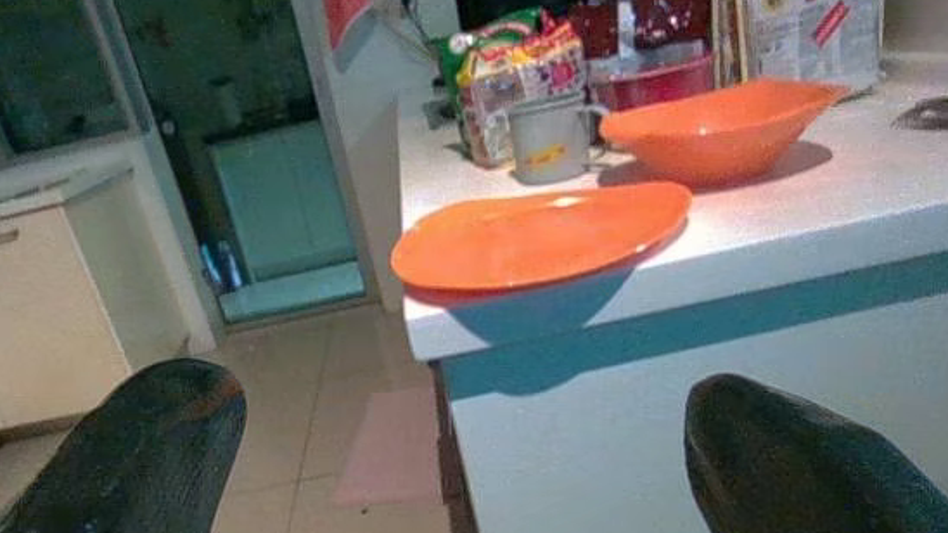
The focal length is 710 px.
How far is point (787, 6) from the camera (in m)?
0.713
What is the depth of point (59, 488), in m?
0.066
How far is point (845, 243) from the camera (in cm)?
45.8
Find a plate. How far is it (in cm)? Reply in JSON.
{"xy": [526, 250], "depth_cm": 54.3}
